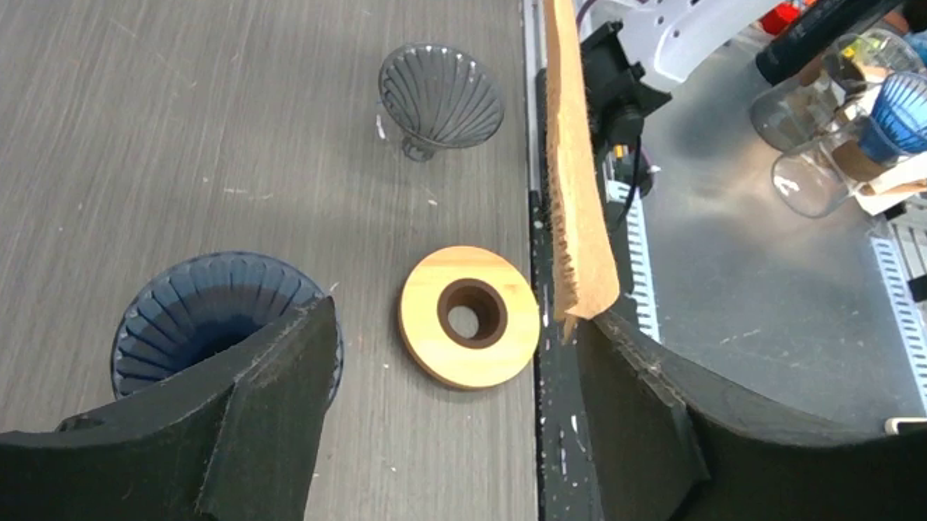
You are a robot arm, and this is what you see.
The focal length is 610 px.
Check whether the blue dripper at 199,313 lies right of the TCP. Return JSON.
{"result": false}

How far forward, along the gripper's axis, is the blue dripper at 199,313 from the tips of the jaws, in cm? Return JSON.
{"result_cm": 7.9}

